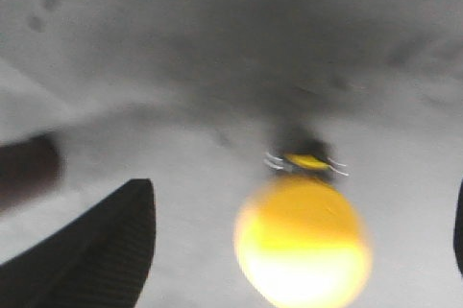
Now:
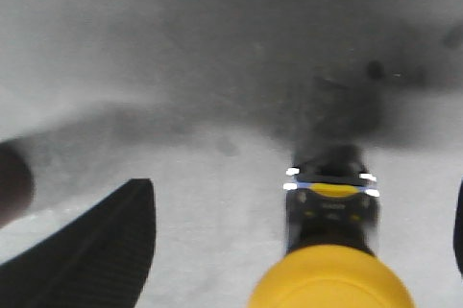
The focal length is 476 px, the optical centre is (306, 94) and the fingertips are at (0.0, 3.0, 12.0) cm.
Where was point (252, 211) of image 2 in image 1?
[242, 194]
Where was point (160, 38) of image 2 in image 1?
[175, 50]
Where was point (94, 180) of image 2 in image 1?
[116, 167]
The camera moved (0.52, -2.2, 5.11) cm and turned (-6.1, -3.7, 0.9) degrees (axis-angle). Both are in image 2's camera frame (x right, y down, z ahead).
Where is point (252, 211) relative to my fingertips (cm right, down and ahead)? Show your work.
In image 1: (242, 194)
Lens distortion: small
Corrected for the turn = (242, 194) rotated by (6.1, 3.7, -0.9) degrees = (275, 142)
Shift in y = 142 − 211 = -69 px
Pixels from centre = 142 − 94 = 48 px
Depth = (focal length × move down − pixels from centre × move ahead) / shift = (476 × (-2.2) − 48 × 5.11) / (-69) = (-1047.2 − 245.28) / (-69) = -1292.48 / (-69) = 18.7 cm
Right of the camera = (x − centre x) × depth / focal length = (252 − 306) × 18.7 / 476 = -2.1 cm
Down from the camera = (y − centre y) × depth / focal length = (211 − 94) × 18.7 / 476 = 4.6 cm
Offset = (right, down, depth) − fingertips = (-2.1, 4.6, 18.7) − (0.0, 3.0, 12.0) = (-2.1, 1.6, 6.7) cm
Would the fingertips close on that exact spot? no
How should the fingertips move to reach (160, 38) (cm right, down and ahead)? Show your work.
In image 1: (175, 50)
Lens distortion: small
Corrected for the turn = (175, 50) rotated by (6.1, 3.7, -0.9) degrees = (205, 1)
Shift in x = 205 − 160 = 45 px
Pixels from centre = 205 − 306 = -101 px
Depth = (focal length × move right − pixels from centre × move ahead) / shift = (476 × 0.52 − (-101) × 5.11) / 45 = (247.52 − (-516.11)) / 45 = 763.63 / 45 = 17.0 cm
Right of the camera = (x − centre x) × depth / focal length = (160 − 306) × 17.0 / 476 = -5.2 cm
Down from the camera = (y − centre y) × depth / focal length = (38 − 94) × 17.0 / 476 = -2.0 cm
Offset = (right, down, depth) − fingertips = (-5.2, -2.0, 17.0) − (0.0, 3.0, 12.0) = (-5.2, -5.0, 5.0) cm
Would the fingertips close on that exact spot? no
